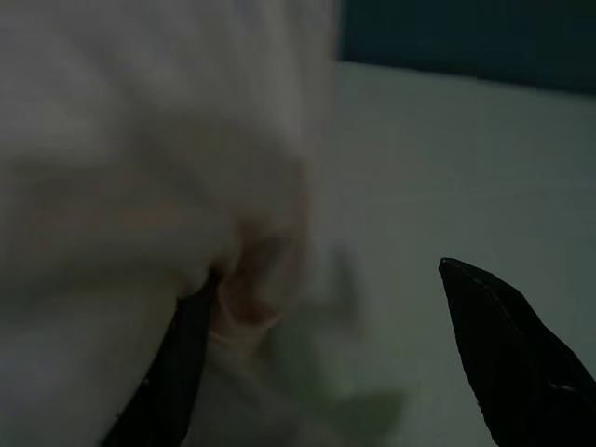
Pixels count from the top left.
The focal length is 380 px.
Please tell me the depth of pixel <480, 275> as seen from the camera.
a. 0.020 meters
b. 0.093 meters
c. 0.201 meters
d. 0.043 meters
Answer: b. 0.093 meters
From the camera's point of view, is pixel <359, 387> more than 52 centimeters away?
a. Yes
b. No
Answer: b. No
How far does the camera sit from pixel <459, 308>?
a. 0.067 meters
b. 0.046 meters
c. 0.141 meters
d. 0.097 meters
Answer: d. 0.097 meters
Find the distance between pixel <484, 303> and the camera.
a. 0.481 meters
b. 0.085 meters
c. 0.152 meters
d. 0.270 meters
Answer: b. 0.085 meters
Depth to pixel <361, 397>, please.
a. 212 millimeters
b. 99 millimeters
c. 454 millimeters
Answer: a. 212 millimeters
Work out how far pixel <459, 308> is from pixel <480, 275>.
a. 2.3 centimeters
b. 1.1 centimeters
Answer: b. 1.1 centimeters
